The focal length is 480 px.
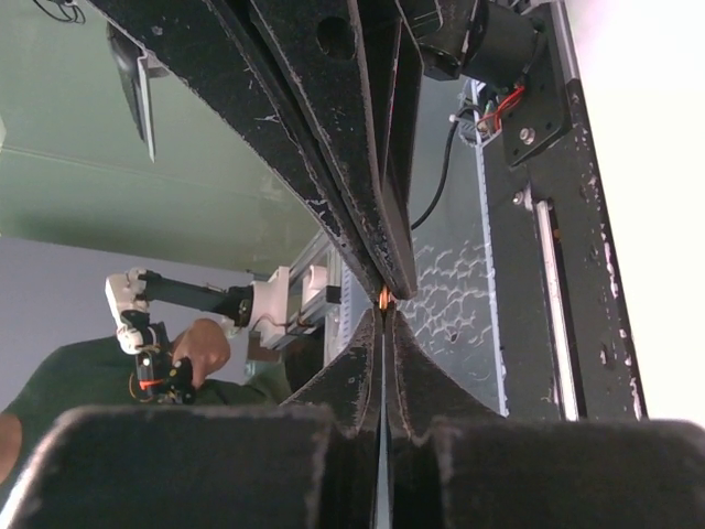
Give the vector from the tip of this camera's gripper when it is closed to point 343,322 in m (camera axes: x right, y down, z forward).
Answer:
(-0.023, 0.074, 0.603)

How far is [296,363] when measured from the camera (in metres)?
0.999

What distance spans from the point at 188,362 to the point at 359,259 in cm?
86.0

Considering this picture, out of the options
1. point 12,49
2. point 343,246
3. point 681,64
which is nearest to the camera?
point 343,246

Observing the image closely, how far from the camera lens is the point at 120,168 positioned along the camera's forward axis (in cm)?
148.9

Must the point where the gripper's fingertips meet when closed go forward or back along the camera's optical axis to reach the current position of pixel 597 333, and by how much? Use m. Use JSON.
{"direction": "forward", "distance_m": 0.159}

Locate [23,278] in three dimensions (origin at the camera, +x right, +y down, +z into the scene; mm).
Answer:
(-1138, 48, 1730)

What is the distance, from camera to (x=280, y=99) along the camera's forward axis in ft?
0.339

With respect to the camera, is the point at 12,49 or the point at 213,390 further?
the point at 12,49

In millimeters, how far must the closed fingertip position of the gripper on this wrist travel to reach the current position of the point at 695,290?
210

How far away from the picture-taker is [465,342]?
444mm

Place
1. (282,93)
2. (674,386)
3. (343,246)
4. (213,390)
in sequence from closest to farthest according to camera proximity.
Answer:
(282,93)
(343,246)
(674,386)
(213,390)

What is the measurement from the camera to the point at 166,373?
895 millimetres

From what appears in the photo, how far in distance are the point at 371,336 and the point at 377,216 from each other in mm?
30

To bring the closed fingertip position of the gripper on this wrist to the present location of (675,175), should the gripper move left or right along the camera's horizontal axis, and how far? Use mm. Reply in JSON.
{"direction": "right", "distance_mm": 186}

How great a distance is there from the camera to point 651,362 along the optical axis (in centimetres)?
27.0

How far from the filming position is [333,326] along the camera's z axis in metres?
0.800

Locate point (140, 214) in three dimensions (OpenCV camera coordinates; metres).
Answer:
(-0.716, -0.171, 1.669)

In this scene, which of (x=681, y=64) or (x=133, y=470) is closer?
(x=133, y=470)

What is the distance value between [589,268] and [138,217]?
64.47 inches

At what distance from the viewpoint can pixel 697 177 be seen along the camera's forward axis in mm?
259

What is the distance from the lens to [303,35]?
9.2 centimetres

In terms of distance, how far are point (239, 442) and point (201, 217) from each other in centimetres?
174.4

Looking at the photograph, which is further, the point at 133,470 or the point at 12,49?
the point at 12,49

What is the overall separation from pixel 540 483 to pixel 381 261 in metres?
0.101

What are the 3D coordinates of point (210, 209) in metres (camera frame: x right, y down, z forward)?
(-0.477, -0.186, 1.655)

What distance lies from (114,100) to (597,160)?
1.297 metres
